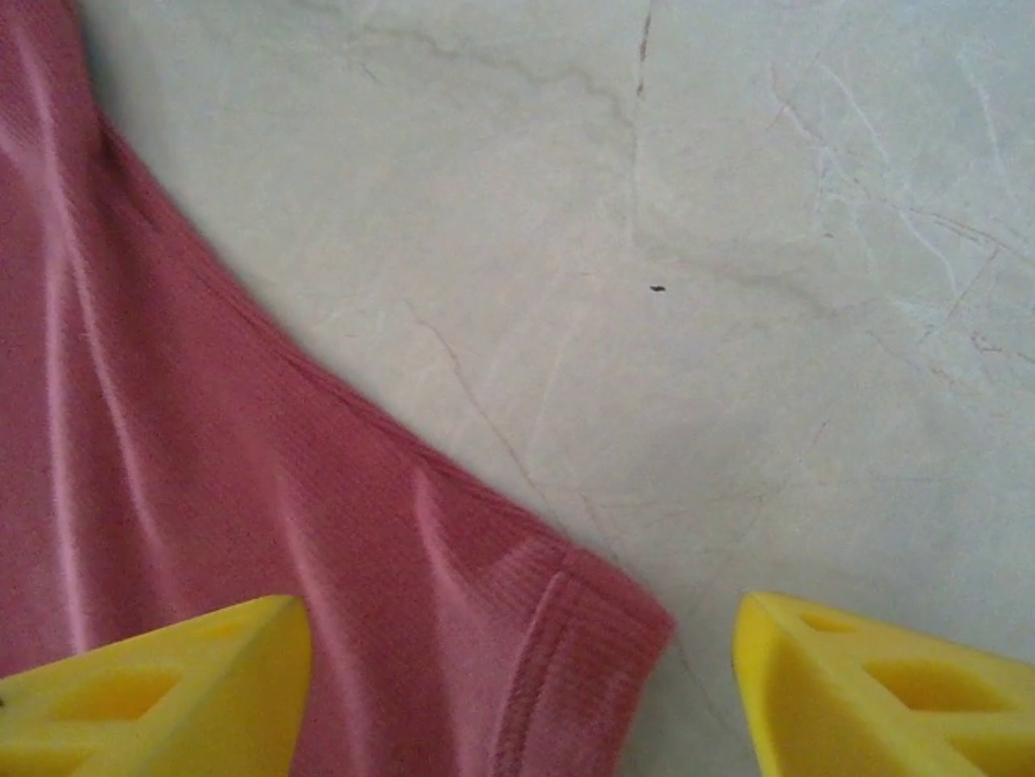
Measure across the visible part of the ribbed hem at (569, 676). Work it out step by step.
Actual size ≈ 2.1 cm
Edge pixels: (520, 656), (636, 705)
Size in pixels = √((636 − 520)² + (705 − 656)²) = 126 px
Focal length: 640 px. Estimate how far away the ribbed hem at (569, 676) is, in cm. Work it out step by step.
Distance from the camera = focal length × actual size / size in pixels = 640 × 2.1 / 126 = 10.7 cm
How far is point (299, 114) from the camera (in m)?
0.149
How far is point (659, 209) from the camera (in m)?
0.124
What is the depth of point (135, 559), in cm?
14.2
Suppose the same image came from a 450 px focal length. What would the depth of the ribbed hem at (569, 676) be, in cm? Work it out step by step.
Distance from the camera = focal length × actual size / size in pixels = 450 × 2.1 / 126 = 7.5 cm
